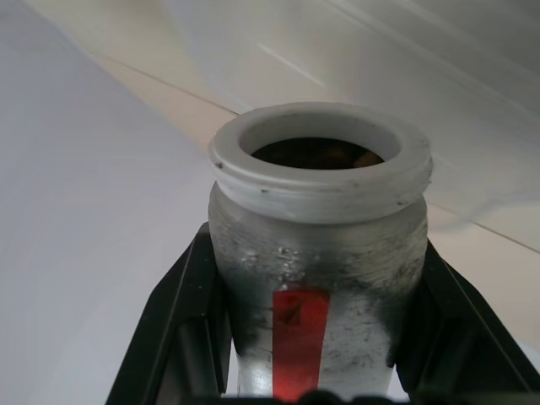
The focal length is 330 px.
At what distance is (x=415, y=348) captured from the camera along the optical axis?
6.8cm

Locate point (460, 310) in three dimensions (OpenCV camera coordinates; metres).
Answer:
(0.035, 0.020, 0.061)

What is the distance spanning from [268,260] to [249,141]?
25mm

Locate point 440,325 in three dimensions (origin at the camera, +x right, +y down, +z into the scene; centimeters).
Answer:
(3.1, 2.3, 6.1)

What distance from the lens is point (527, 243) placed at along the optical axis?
0.695 feet

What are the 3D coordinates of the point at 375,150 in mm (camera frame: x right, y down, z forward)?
(21, -11, 67)

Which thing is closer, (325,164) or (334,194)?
(334,194)

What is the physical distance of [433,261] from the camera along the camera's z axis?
0.072 meters

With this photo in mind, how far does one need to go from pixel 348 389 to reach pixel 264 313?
2.8cm

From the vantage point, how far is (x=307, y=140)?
0.071m

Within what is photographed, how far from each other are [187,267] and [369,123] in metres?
0.047

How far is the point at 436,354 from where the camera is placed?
0.063 m

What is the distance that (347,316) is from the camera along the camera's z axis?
0.198 ft

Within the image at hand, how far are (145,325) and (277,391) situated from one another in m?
0.035

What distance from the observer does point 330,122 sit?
0.225 feet

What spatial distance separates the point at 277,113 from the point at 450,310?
5.1 cm

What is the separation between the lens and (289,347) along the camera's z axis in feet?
0.214

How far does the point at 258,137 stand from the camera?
6.8 cm
